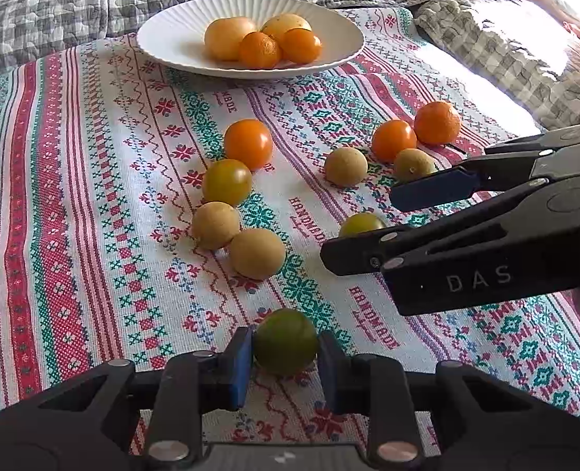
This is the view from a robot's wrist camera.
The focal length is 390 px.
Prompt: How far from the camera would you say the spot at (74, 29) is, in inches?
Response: roughly 13.7 inches

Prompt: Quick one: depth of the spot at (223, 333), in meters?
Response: roughly 0.176 meters

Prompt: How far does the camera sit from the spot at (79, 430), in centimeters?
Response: roughly 5.8 centimeters

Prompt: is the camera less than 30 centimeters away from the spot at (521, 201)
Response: yes

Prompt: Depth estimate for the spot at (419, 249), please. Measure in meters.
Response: roughly 0.125 meters

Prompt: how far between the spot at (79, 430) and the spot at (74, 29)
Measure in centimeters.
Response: roughly 44.6 centimeters

